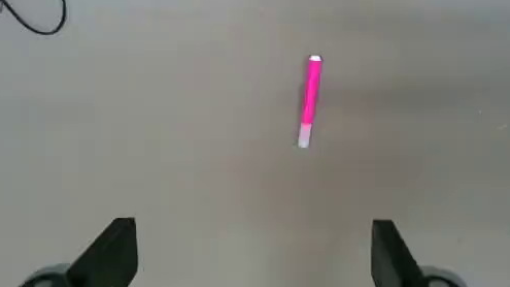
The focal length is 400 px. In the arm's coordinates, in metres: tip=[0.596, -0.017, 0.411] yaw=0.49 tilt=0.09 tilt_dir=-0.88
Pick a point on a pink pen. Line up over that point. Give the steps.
Pink pen: pixel (310, 100)
Spot straight below the gripper: (271, 67)
Gap right in the picture ≈ 0.054 m
Gap up in the picture ≈ -0.047 m
Picture right, in the arm's axes = (cos(yaw), sin(yaw)) = (cos(0.49), sin(0.49)) = (0.882, 0.471)
Picture up, in the arm's axes = (-sin(yaw), cos(yaw)) = (-0.471, 0.882)
Move = gap right × picture right + gap up × picture up = 0.054 × (0.882, 0.471) + (-0.047) × (-0.471, 0.882) = (0.070, -0.016) m
Target = tip + move = (0.596, -0.017) + (0.070, -0.016) = (0.666, -0.033) m
Distance to move = √(0.070² + (-0.016)²) = 0.072 m
Lined up before the move (within 0.02 m)? 0.072 ≥ 0.02, so no
